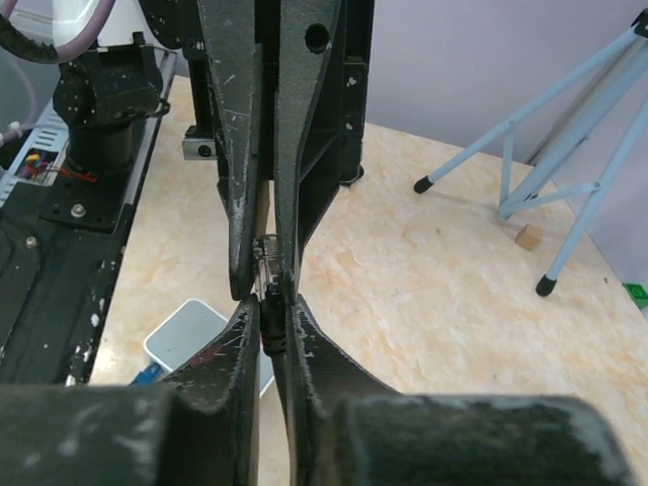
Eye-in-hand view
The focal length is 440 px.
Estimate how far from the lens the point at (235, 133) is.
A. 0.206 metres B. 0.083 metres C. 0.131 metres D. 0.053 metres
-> C
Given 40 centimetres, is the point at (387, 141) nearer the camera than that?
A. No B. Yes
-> A
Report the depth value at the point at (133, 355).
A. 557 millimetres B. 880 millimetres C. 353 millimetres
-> C
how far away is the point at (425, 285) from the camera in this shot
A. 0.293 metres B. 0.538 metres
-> B
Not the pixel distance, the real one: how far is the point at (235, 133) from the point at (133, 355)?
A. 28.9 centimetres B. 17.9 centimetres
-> A
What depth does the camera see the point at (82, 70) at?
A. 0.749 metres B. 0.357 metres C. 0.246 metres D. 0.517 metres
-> B
